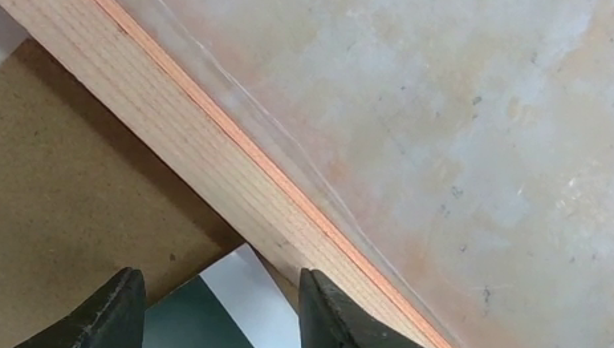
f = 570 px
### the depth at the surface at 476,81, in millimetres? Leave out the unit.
184

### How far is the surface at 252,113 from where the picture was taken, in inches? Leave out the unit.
6.4

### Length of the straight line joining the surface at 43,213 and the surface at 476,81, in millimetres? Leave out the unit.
132

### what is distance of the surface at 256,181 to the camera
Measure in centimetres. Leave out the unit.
14.4

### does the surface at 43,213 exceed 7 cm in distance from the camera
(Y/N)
Y

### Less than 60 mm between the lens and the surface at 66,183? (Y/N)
N

